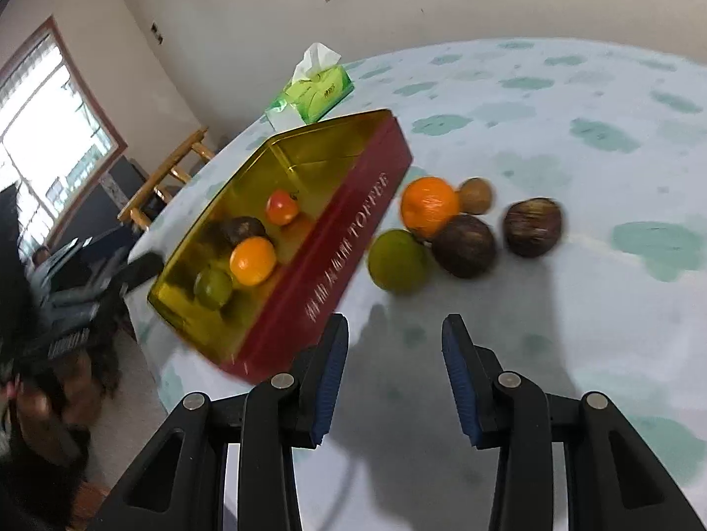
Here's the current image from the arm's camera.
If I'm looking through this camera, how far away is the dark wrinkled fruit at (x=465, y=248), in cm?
15.9 cm.

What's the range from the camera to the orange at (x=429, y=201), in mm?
177 mm.

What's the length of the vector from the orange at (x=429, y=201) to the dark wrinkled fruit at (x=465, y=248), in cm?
3.7 cm.

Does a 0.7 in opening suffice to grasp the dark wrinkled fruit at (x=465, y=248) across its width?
No.

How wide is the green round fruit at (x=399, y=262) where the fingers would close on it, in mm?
34 mm.

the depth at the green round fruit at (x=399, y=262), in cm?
16.0 cm.

